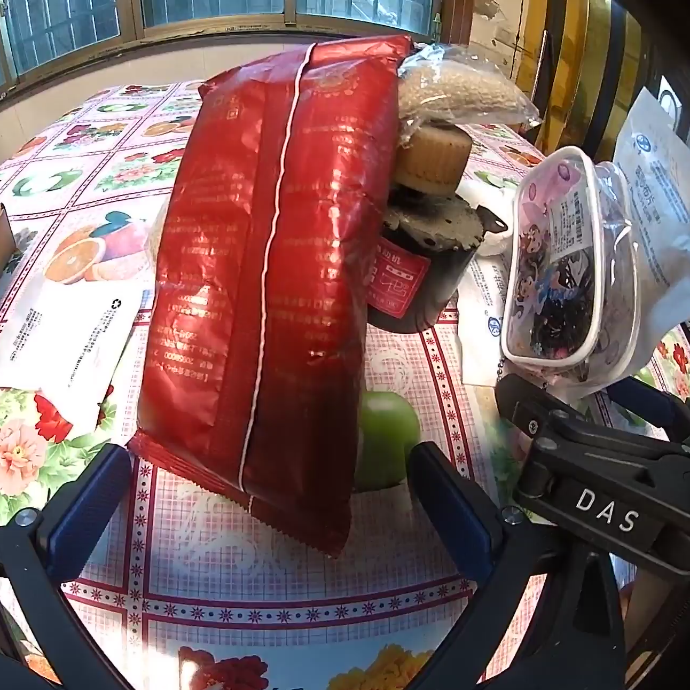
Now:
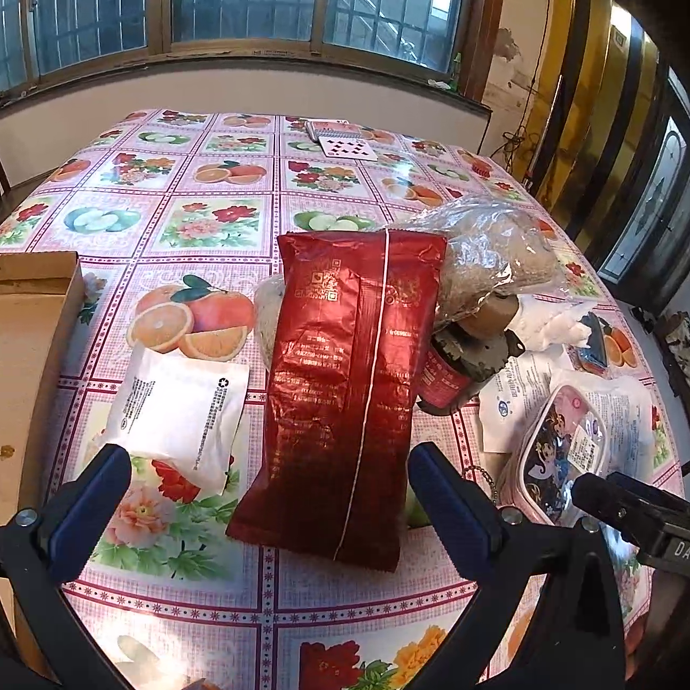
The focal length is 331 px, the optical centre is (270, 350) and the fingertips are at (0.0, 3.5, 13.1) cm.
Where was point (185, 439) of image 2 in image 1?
[60, 365]
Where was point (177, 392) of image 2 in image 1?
[65, 316]
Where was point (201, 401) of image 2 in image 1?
[86, 324]
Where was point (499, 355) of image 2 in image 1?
[468, 230]
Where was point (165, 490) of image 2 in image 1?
[40, 428]
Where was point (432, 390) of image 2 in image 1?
[380, 290]
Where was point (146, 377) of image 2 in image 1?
[40, 307]
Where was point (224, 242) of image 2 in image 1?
[154, 179]
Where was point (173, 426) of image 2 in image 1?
[53, 353]
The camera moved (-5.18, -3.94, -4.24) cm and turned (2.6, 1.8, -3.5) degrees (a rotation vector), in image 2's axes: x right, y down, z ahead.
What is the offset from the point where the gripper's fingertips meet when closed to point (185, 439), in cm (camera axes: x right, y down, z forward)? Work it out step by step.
Match in image 1: (60, 365)
Lens distortion: too large to triangulate
Depth ≈ 16.1 cm
Right of the camera ≈ -4.3 cm
Down from the camera ≈ 4.5 cm
Offset = (right, down, depth) - fingertips = (-4.3, 4.5, 16.1) - (0.0, 3.5, 13.1) = (-4.3, 1.0, 3.0) cm
If I closed now, would that point be between the fingertips? no
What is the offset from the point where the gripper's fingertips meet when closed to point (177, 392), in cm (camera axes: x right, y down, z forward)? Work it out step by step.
Match in image 1: (65, 316)
Lens distortion: too large to triangulate
Depth ≈ 17.8 cm
Right of the camera ≈ -5.2 cm
Down from the camera ≈ 2.3 cm
Offset = (right, down, depth) - fingertips = (-5.2, 2.3, 17.8) - (0.0, 3.5, 13.1) = (-5.2, -1.2, 4.7) cm
If I closed now, would that point be between the fingertips? no
